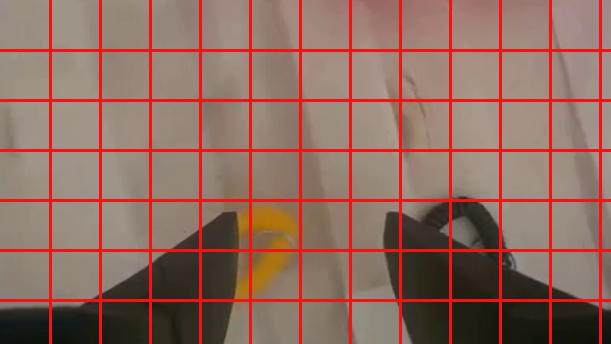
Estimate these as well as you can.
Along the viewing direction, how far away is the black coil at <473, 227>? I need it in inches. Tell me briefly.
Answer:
About 7.8 in from the camera.
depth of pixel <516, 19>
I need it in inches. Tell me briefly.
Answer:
8.1 in or so.
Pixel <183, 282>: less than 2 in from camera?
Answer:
no
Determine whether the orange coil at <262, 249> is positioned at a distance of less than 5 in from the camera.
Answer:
no
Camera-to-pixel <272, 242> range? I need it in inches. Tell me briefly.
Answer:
Maybe 7.5 in.
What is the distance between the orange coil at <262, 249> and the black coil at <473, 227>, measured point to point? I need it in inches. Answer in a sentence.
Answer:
My estimate is 4.1 in.
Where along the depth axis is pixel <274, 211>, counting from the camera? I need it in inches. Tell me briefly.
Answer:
Somewhere near 7.5 in.
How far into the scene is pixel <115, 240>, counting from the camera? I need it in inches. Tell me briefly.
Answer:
Roughly 7.5 in from the viewpoint.
